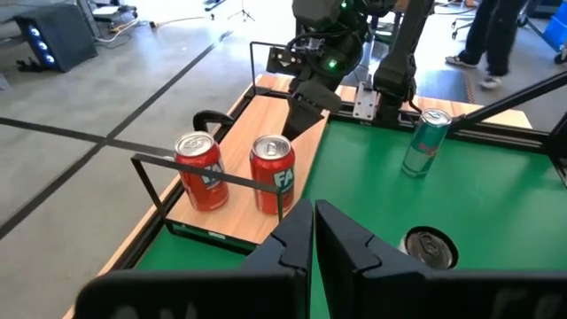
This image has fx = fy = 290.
How wide do my fingers need to spread to hold the green Sprite can at (434,124)? [cm] Roughly is fine.
5 cm
Tell me the width of the silver lid at (272,145) in the real world. [cm] Roughly is fine.
5 cm
What's the straight distance from the silver lid at (272,145) over to the green Sprite can at (434,124)? [cm] Roughly is fine.
31 cm
Next: overall length of the green Sprite can at (434,124). [cm] Roughly is fine.
14 cm
